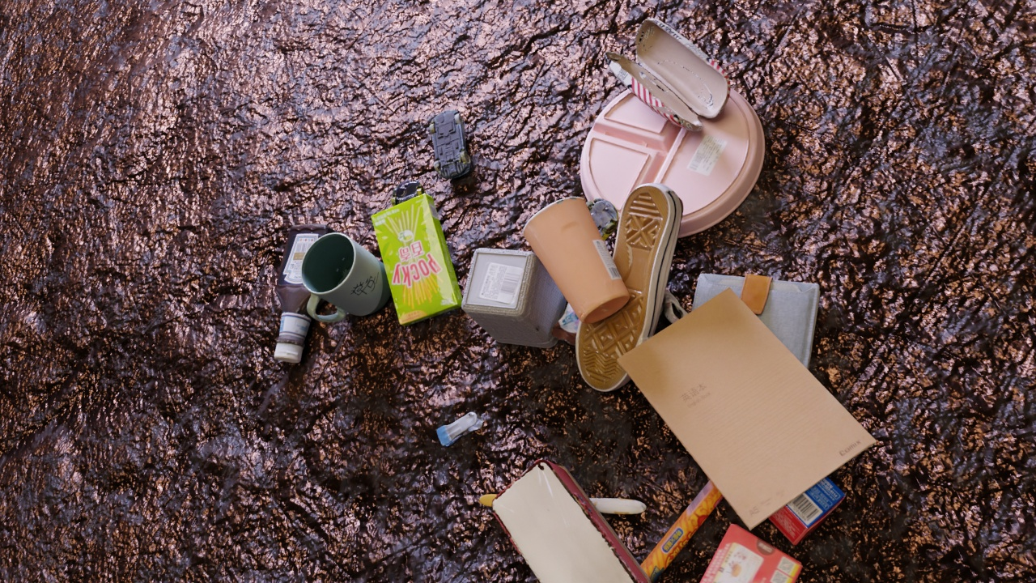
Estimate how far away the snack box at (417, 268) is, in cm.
97.8
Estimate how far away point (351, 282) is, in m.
0.937
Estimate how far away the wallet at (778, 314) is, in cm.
81.0
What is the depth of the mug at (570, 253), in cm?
80.3
